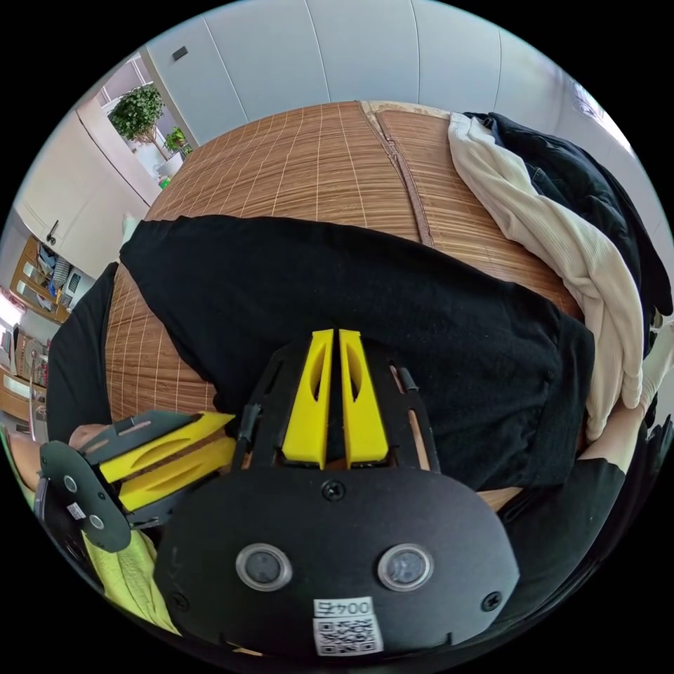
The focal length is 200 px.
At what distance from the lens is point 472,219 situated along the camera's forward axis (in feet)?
0.83

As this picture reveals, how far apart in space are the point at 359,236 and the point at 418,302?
0.12 m

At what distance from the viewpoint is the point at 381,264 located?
22.7 centimetres

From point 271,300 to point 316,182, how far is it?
27.9 cm

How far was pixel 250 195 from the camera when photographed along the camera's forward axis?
1.104 feet

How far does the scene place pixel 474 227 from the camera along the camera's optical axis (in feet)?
0.82

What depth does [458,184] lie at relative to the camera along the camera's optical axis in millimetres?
280

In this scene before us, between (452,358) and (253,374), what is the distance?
0.730 ft

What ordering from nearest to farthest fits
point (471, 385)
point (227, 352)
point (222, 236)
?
point (471, 385), point (227, 352), point (222, 236)

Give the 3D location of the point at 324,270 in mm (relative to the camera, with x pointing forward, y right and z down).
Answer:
(239, -21, -91)

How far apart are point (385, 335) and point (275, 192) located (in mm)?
376

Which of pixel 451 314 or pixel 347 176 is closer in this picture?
pixel 451 314

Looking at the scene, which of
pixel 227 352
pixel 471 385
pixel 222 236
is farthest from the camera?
pixel 222 236

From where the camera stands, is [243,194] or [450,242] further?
[243,194]

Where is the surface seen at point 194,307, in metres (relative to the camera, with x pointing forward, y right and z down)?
(0.256, -0.232, -0.056)

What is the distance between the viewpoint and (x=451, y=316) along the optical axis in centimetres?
19.6

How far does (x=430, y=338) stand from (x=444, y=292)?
2.43 inches

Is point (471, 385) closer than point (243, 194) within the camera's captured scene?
Yes

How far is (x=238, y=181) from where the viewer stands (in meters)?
0.37

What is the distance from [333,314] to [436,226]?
220 millimetres

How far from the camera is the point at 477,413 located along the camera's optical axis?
0.17m

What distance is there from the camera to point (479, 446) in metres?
0.16

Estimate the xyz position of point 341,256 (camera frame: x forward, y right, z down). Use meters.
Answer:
(0.240, 0.001, -0.111)
